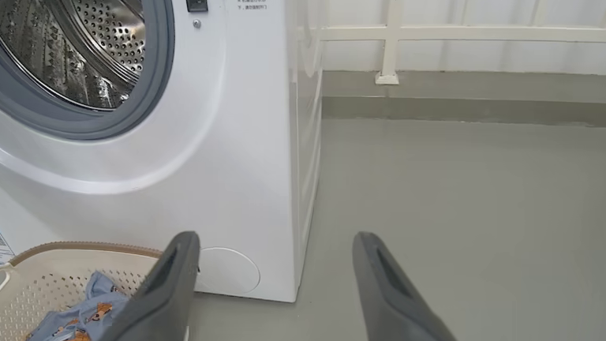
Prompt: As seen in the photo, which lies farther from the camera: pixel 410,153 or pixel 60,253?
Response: Pixel 410,153

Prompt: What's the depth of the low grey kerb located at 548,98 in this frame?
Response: Around 114.5 centimeters

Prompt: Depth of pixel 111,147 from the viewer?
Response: Around 51.3 centimeters

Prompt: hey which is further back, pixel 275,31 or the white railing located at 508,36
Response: The white railing located at 508,36

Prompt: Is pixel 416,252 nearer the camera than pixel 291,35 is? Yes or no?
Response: No

